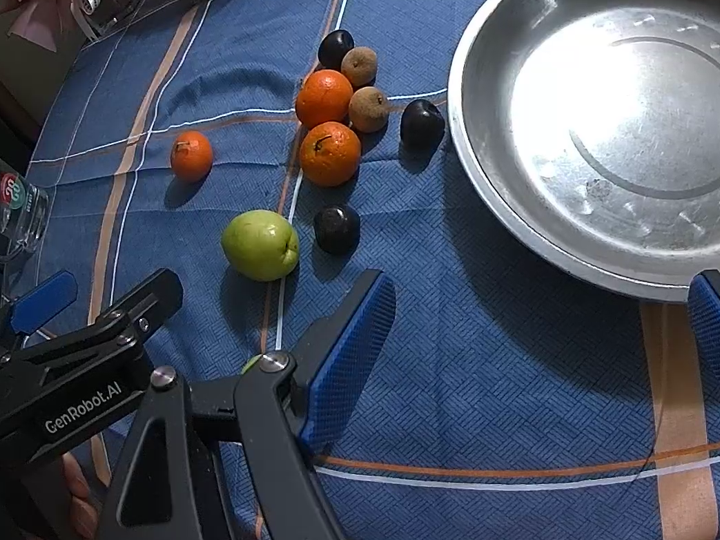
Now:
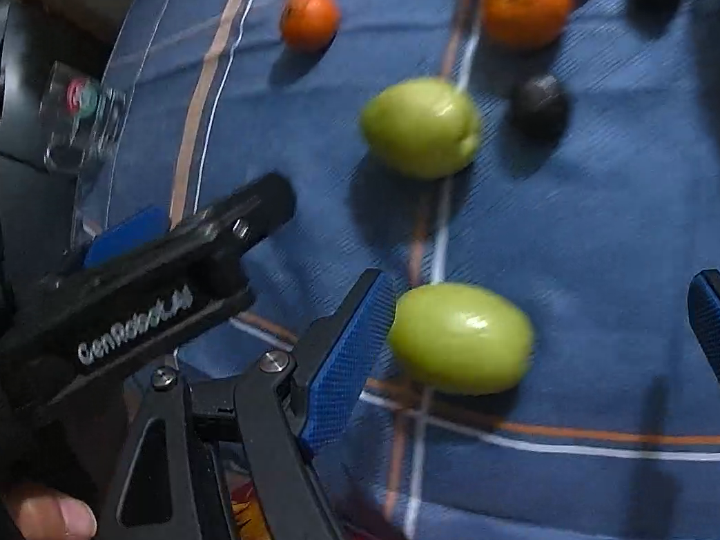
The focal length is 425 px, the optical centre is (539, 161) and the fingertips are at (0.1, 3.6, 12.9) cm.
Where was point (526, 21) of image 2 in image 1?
[326, 165]
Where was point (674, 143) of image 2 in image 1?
[429, 250]
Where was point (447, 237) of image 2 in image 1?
[282, 324]
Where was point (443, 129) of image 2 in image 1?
[271, 245]
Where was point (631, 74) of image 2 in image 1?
[402, 199]
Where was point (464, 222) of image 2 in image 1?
[293, 313]
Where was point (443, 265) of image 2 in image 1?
[280, 344]
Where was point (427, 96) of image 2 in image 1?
[262, 220]
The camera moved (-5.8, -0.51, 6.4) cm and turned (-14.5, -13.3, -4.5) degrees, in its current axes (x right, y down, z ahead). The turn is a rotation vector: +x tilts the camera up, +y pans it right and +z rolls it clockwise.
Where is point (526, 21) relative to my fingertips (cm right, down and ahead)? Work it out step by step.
In image 1: (326, 165)
Lens distortion: too large to triangulate
Estimated depth ~ 16.0 cm
Right of the camera ~ -0.5 cm
Down from the camera ~ -5.5 cm
From the fingertips = (right, down, depth) - fingertips = (-0.5, -5.5, 16.0) - (0.1, 3.6, 12.9) = (-0.6, -9.1, 3.1) cm
If I closed now, would that point be between the fingertips? no
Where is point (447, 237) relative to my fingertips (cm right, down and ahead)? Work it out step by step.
In image 1: (282, 324)
Lens distortion: too large to triangulate
Estimated depth ~ 16.8 cm
Right of the camera = (x - centre x) * depth / focal length = (447 - 539) * 16.8 / 425 = -3.6 cm
Down from the camera = (y - centre y) * depth / focal length = (237 - 161) * 16.8 / 425 = 3.0 cm
From the fingertips = (right, down, depth) - fingertips = (-3.6, 3.0, 16.8) - (0.1, 3.6, 12.9) = (-3.7, -0.6, 3.9) cm
If I closed now, would that point be between the fingertips? no
